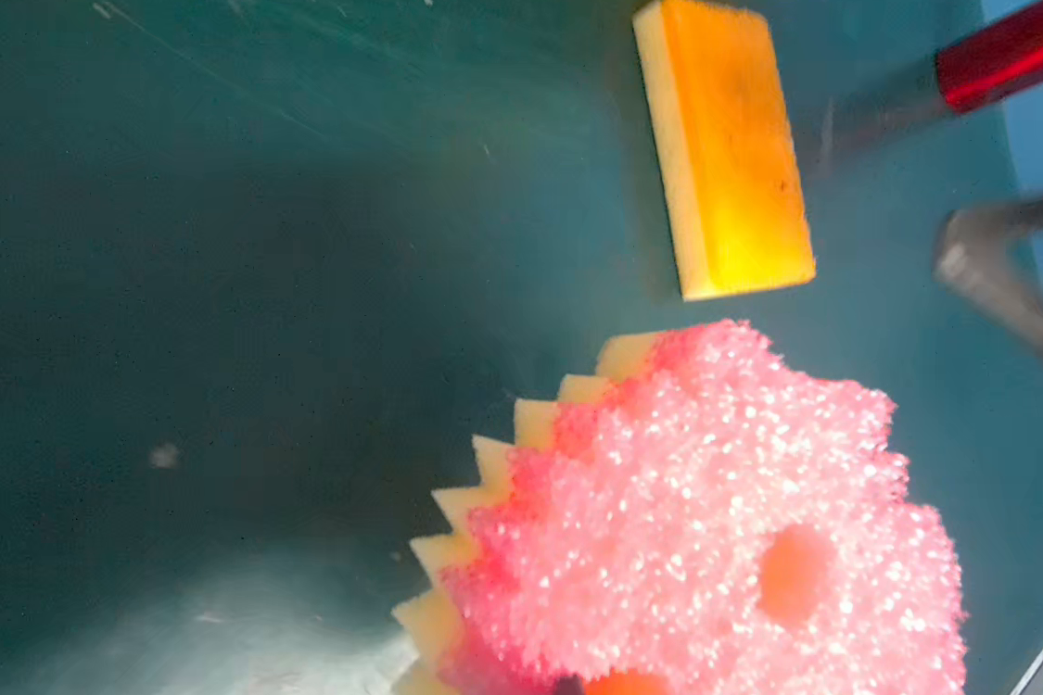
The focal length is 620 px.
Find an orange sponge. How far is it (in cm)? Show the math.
Location: (718, 111)
Edge pixels: (699, 1), (751, 291)
Apparent size = √((751 - 699)² + (291 - 1)²) = 295 px
True size ≈ 11.4 cm
Depth = focal length × true size / apparent size = 620 × 11.4 / 295 = 24.0 cm
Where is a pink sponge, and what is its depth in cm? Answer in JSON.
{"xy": [693, 551], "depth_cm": 9.7}
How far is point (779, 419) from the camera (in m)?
0.113
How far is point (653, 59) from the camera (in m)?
0.256
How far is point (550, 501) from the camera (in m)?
0.092
